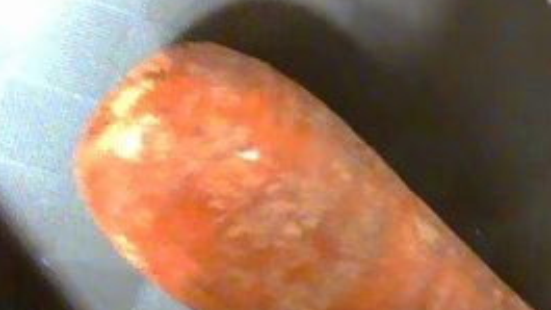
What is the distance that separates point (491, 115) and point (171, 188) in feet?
0.157

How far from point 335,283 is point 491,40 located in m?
0.039

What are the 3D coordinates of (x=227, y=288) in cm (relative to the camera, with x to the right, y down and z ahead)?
(-0.5, 1.4, 7.6)

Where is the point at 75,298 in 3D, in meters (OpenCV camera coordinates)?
(-0.028, 0.021, 0.107)

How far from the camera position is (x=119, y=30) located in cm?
8.7

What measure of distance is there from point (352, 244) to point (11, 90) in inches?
1.86

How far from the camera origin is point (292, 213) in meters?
0.073

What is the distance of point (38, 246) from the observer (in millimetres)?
103

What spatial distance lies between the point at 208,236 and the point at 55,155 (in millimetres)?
32

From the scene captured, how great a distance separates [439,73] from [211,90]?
35 mm

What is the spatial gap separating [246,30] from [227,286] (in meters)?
0.032

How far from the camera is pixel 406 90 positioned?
0.092 m

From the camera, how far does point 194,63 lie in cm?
7.4

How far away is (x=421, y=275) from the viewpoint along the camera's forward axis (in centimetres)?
8.1

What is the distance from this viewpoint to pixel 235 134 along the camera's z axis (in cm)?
7.1

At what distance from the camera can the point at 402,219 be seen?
0.261 ft

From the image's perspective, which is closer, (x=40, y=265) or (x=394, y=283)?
(x=394, y=283)

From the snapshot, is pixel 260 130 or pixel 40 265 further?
pixel 40 265

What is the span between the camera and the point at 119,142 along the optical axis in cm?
7.3

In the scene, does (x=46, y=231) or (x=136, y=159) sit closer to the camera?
(x=136, y=159)

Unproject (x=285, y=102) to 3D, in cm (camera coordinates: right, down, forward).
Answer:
(0.1, -0.6, 7.4)
